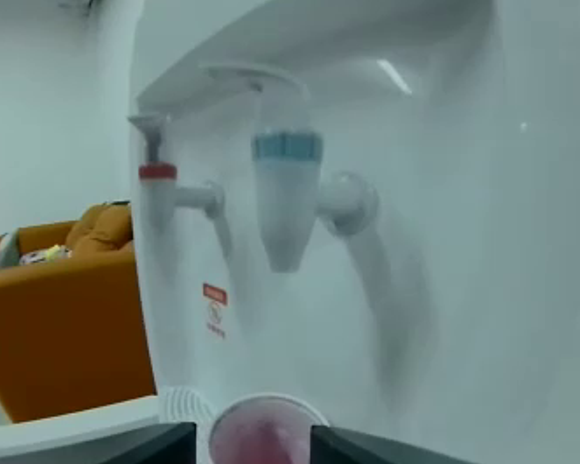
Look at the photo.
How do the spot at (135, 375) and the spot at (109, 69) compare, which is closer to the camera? The nearer one is the spot at (135, 375).
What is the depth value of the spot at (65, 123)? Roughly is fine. 1.8 m from the camera.
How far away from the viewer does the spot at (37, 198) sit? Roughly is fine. Depth: 1.7 m.
